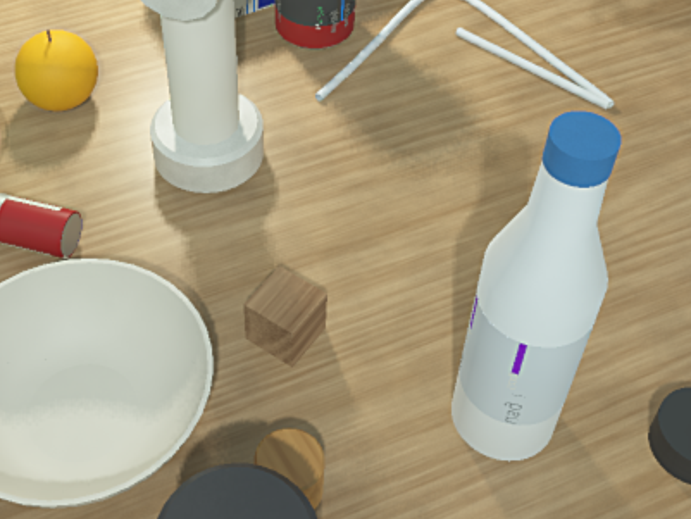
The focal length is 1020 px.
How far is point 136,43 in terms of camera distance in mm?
819

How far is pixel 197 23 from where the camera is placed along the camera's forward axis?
618mm

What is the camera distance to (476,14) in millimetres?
859

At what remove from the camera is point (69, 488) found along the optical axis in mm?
564

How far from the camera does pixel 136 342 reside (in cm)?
62.5

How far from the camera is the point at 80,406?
605mm
